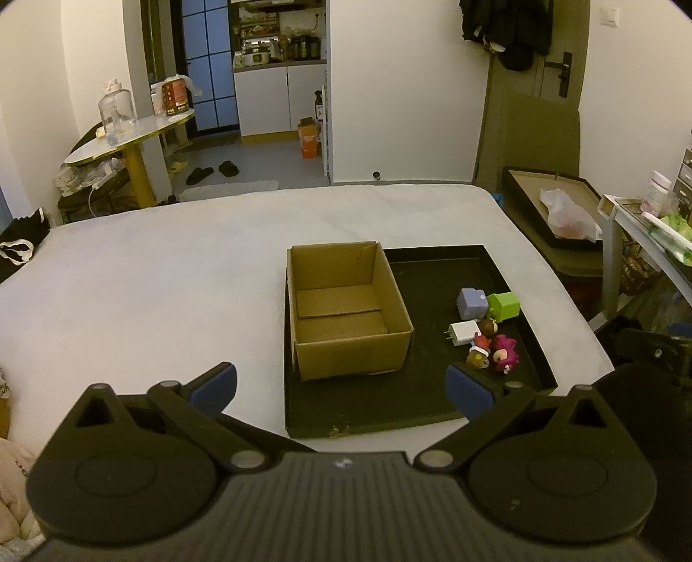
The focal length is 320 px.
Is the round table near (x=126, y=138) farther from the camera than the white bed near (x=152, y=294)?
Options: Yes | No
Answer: Yes
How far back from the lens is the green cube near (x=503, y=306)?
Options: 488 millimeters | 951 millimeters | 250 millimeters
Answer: 488 millimeters
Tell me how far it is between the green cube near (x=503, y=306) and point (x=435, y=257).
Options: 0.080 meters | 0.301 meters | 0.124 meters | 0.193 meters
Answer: 0.193 meters
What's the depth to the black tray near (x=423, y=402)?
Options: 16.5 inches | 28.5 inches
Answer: 16.5 inches
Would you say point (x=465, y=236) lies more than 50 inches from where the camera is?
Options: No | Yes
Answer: No
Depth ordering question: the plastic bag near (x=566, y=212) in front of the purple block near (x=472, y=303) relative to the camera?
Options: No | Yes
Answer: No
